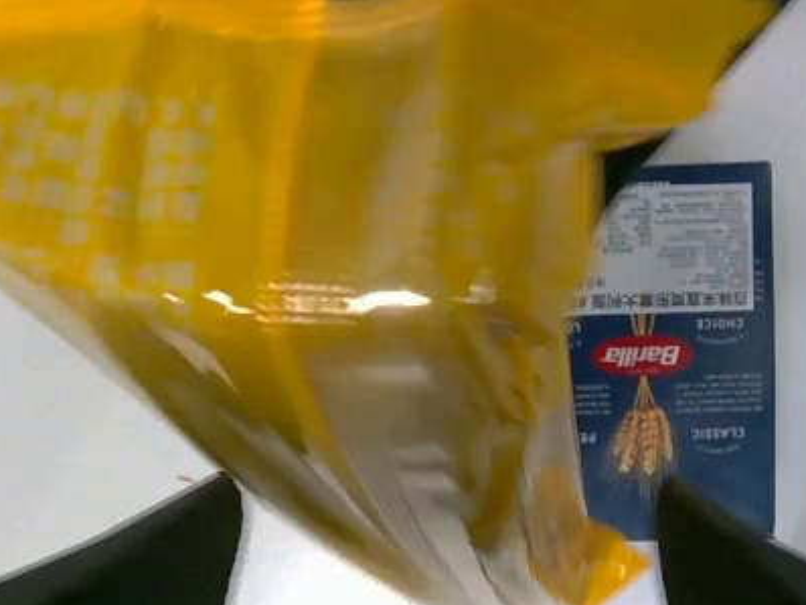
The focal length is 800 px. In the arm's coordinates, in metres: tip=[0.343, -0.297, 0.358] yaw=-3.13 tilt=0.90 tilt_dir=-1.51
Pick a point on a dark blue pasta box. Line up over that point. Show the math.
Dark blue pasta box: at (671, 314)
Spot straight below the gripper: (503, 431)
Offset right in the image ≈ 0.090 m
Offset up in the image ≈ 0.063 m
Image right, in the arm's axes = (cos(yaw), sin(yaw)) = (cos(-3.13), sin(-3.13)) = (-1.000, -0.012)
Image up, in the arm's axes = (-sin(yaw), cos(yaw)) = (0.012, -1.000)
Move = offset right × image right + offset up × image up = 0.090 × (-1.000, -0.012) + 0.063 × (0.012, -1.000) = (-0.089, -0.064) m
Target = tip + move = (0.343, -0.297) + (-0.089, -0.064) = (0.254, -0.361) m
Distance to move = √((-0.089)² + (-0.064)²) = 0.110 m
Lined up before moving (within 0.02 m)? 0.110 ≥ 0.02, so no
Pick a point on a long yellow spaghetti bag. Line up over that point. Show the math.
Long yellow spaghetti bag: at (298, 199)
Spot straight below the gripper: (503, 431)
Offset right in the image ≈ -0.005 m
Offset up in the image ≈ 0.033 m
Image right, in the arm's axes = (cos(yaw), sin(yaw)) = (cos(-3.13), sin(-3.13)) = (-1.000, -0.012)
Image up, in the arm's axes = (-sin(yaw), cos(yaw)) = (0.012, -1.000)
Move = offset right × image right + offset up × image up = -0.005 × (-1.000, -0.012) + 0.033 × (0.012, -1.000) = (0.005, -0.033) m
Target = tip + move = (0.343, -0.297) + (0.005, -0.033) = (0.348, -0.330) m
Distance to move = √(0.005² + (-0.033)²) = 0.033 m
Lined up before moving (within 0.02 m)? 0.033 ≥ 0.02, so no
